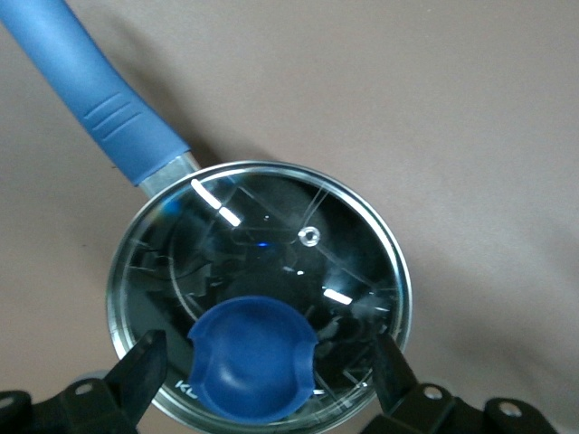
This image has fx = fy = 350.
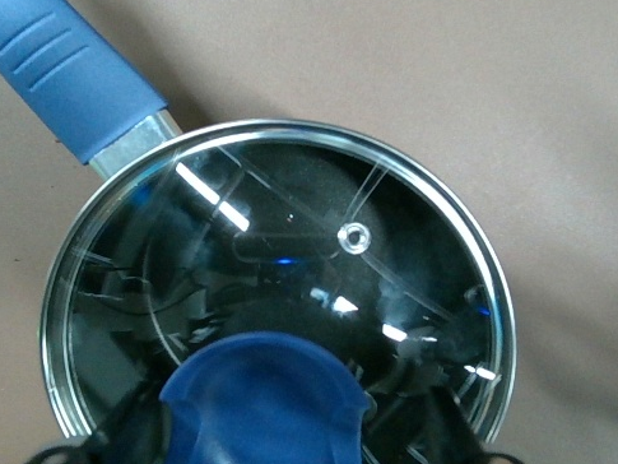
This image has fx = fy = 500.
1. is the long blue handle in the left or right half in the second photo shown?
left
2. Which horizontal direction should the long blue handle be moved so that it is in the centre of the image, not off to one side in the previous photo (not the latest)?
right
